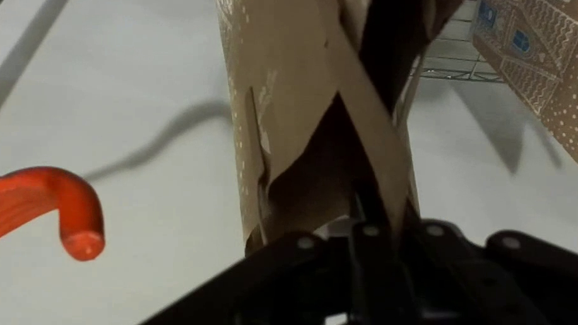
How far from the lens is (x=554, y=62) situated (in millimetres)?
459

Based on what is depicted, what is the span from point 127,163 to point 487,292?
60.7 cm

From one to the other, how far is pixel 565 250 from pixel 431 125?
80.8cm

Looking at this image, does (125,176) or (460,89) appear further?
(460,89)

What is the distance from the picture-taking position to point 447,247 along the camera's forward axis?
0.12m

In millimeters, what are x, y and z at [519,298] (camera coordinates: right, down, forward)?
(46, 27, 91)

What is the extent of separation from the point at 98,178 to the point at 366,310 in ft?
1.92

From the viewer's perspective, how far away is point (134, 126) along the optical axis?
68.7 cm

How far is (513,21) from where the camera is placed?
505 mm

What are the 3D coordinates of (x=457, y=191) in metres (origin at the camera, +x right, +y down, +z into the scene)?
(0.288, 0.050, 0.784)

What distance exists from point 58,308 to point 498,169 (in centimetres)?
74.6

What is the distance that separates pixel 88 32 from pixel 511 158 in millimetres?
808

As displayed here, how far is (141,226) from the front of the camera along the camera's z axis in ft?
1.91

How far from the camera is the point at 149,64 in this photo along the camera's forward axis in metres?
0.79

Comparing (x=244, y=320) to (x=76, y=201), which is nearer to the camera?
(x=244, y=320)

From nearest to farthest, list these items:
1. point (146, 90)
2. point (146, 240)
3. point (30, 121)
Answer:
1. point (146, 240)
2. point (30, 121)
3. point (146, 90)

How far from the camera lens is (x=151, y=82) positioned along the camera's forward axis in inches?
30.02

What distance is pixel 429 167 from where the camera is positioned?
0.81 m

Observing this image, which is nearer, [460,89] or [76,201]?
[76,201]

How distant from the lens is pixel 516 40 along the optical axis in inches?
20.04

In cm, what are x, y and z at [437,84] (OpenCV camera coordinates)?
(32.1, -16.8, 99.9)

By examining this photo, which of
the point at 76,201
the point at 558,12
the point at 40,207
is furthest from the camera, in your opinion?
the point at 558,12

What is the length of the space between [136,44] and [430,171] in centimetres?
55.9
